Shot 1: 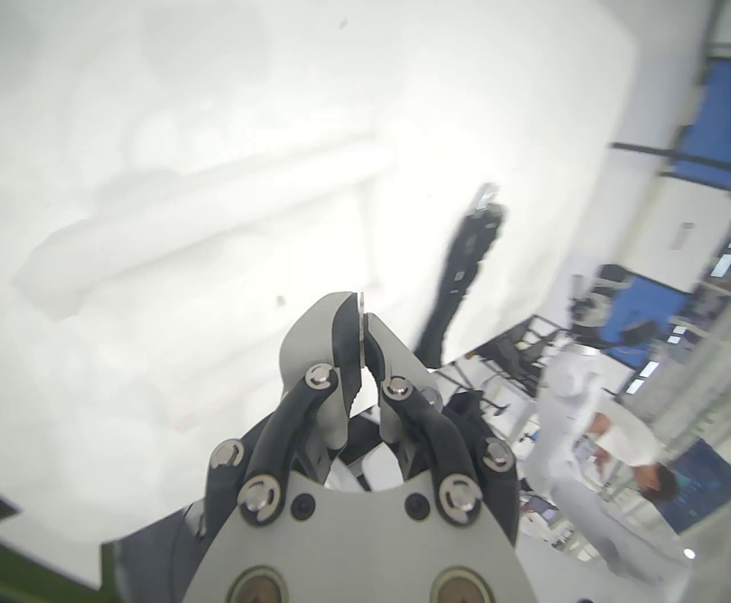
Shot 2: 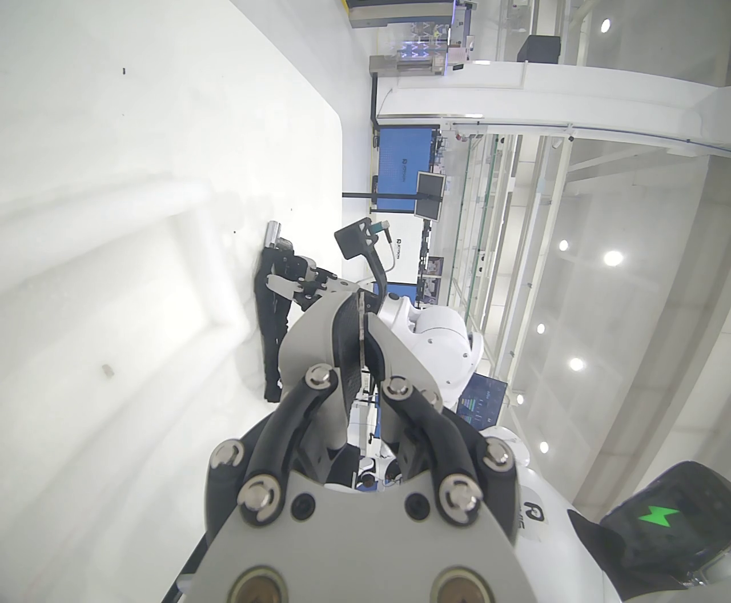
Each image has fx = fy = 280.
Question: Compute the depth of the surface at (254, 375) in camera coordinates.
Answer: Around 42.3 cm.

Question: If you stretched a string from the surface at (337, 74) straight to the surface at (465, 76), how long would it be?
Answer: Around 189.1 cm.

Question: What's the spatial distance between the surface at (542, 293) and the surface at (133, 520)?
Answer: Around 582.7 cm.

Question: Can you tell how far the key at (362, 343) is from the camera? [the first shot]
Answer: Around 12.7 cm.

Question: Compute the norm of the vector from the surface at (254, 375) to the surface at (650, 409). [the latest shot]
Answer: Around 487.6 cm.

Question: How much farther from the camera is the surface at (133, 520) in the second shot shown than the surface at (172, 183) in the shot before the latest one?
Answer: 5.1 cm.

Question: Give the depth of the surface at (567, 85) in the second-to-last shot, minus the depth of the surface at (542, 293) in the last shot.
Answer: -449.2 cm.

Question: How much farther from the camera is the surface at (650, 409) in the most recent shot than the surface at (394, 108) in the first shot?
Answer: 292.9 cm.

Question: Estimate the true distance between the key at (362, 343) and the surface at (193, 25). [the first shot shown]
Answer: Around 20.4 cm.

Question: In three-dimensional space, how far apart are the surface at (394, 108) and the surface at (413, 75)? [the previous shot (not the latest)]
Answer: Around 3.2 cm.

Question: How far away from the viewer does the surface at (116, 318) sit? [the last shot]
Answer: Around 19.0 cm.

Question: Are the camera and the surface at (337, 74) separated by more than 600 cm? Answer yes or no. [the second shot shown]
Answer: No.

